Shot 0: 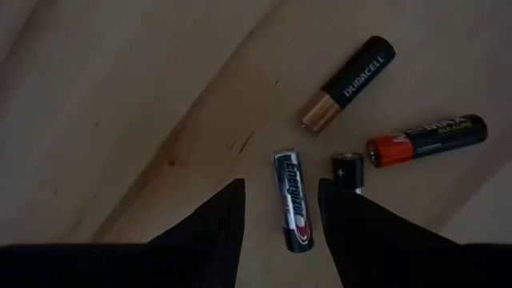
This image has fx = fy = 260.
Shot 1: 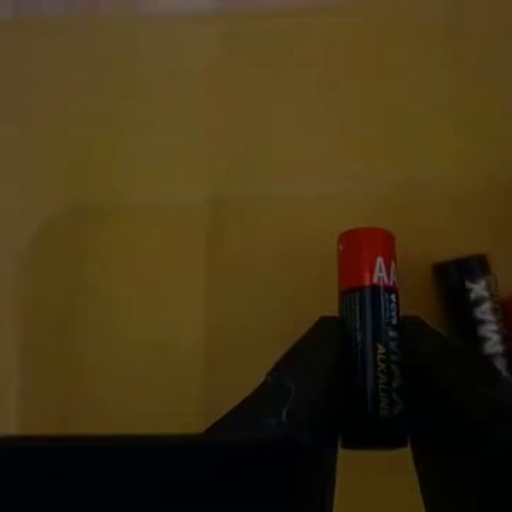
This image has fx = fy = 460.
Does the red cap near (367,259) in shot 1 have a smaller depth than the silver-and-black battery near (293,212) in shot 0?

Yes

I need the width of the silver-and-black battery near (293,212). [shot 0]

About 1.1 cm

